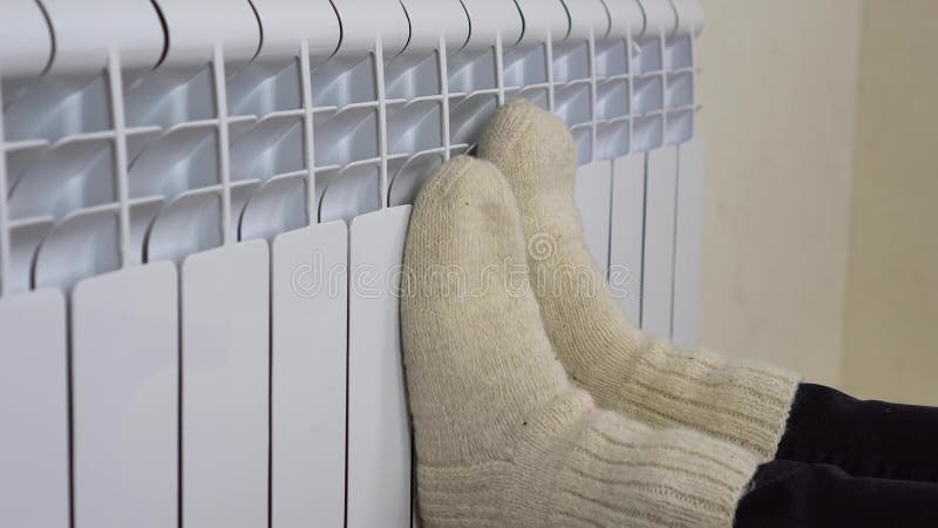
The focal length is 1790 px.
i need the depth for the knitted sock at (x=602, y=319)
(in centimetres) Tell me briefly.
The depth at the knitted sock at (x=602, y=319) is 132 centimetres.
